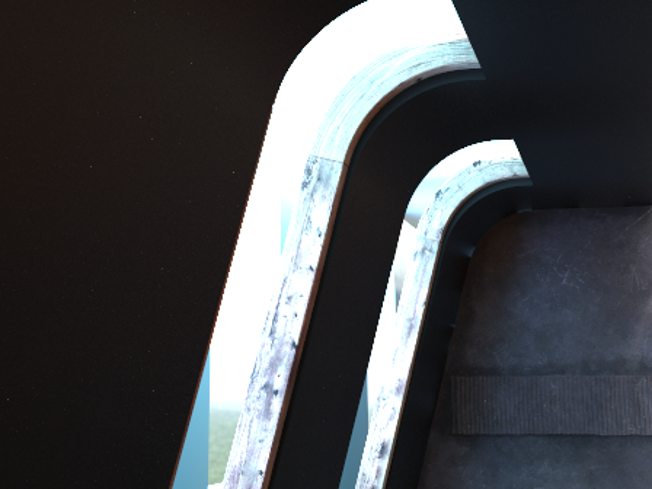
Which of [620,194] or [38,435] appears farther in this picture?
[620,194]

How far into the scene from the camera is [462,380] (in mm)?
10664

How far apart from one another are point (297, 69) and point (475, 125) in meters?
1.40

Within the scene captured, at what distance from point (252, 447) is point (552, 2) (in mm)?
2450

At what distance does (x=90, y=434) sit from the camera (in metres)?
3.77

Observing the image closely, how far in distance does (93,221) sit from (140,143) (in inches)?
11.4

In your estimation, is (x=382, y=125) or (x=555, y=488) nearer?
(x=382, y=125)

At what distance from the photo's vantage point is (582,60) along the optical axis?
5.63 m

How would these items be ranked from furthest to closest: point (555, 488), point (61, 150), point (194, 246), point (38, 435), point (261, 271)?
point (555, 488) → point (261, 271) → point (194, 246) → point (38, 435) → point (61, 150)

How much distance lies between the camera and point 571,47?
17.7ft

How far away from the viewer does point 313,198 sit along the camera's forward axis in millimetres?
5984

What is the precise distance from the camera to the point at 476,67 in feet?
19.6

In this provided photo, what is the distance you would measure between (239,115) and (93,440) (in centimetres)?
117

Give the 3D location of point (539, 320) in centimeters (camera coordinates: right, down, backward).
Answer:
(172, 59, -1060)

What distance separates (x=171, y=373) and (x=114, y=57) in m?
1.36

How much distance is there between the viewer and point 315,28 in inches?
179

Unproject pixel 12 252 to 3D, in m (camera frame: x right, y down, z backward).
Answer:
(-0.73, 0.02, -3.02)

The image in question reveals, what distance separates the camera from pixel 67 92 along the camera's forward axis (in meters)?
3.07

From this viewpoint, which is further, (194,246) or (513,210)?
(513,210)

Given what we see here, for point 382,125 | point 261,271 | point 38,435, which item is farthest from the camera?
point 261,271

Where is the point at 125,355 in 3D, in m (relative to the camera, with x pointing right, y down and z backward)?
(-0.59, 0.32, -3.87)

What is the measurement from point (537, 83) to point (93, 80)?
331 centimetres

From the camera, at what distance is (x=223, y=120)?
4.17 metres
